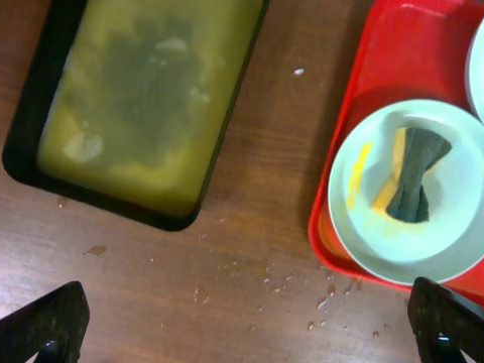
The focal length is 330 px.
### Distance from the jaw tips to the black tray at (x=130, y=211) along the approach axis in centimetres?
20.8 centimeters

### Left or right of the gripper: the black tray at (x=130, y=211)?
left

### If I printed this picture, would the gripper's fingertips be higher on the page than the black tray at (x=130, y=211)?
no

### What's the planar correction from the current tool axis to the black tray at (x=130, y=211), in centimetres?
left 11.9 centimeters / down 9.6 centimeters

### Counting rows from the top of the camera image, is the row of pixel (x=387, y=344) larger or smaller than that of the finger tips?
larger

